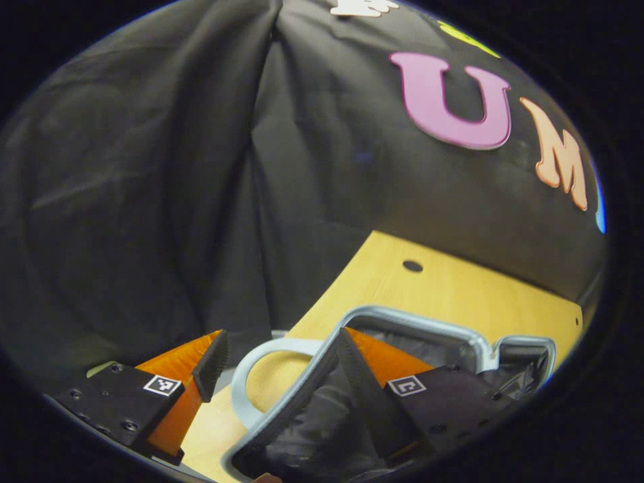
The point at x=442, y=223 is how far from the camera (inches)?
Answer: 20.4
what depth is the point at x=414, y=300 at
In inches, please.
Answer: 14.2
Need depth of the point at x=447, y=133 from the camera. In inches, please.
Answer: 14.9
Seen from the camera, which is farther off, the point at x=204, y=108 or the point at x=295, y=249?
Answer: point at x=295, y=249
Q: distance between the point at x=295, y=249 and the point at x=245, y=369 (inches)?
Answer: 23.8
